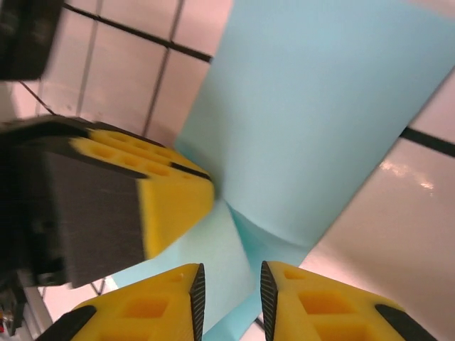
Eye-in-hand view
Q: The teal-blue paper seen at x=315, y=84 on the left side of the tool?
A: No
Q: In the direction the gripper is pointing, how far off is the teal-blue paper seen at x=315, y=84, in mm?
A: 47 mm
